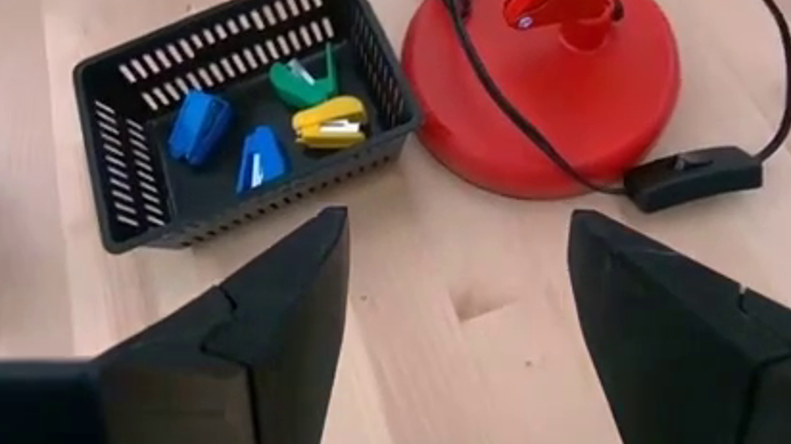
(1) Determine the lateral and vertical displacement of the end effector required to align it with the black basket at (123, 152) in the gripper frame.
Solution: 15.9 centimetres to the left; 6.9 centimetres down.
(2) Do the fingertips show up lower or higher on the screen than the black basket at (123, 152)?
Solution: Lower.
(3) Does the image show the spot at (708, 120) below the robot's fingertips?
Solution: No.
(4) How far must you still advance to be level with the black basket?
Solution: 20.5 centimetres.
